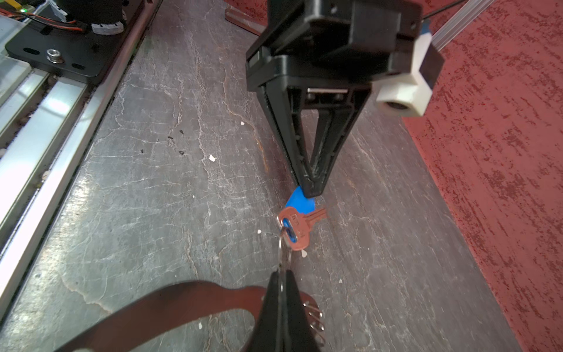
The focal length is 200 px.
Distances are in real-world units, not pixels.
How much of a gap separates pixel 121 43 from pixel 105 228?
226mm

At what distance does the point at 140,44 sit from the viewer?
0.899 ft

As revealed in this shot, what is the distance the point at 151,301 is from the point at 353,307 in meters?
0.221

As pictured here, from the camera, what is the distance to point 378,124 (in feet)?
1.774

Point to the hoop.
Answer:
(183,300)

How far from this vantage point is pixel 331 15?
0.262 feet

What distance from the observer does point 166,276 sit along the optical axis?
16.9 cm

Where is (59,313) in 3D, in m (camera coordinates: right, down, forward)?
(-0.148, 0.089, 0.133)

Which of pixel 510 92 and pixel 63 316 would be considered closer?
pixel 63 316

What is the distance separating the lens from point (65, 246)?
149 mm

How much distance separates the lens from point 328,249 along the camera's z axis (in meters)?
0.265

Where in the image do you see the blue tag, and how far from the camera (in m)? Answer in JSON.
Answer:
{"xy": [297, 201], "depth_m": 0.152}

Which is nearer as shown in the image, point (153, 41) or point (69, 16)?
point (69, 16)

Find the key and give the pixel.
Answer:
[300,227]

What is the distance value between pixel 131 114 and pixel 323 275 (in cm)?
28.6

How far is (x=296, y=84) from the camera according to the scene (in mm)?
109

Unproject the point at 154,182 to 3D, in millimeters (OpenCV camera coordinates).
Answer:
(-126, 9, 200)

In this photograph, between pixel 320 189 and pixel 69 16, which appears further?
pixel 69 16

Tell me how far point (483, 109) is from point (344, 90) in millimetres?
621

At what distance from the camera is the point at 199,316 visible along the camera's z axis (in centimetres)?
16.7
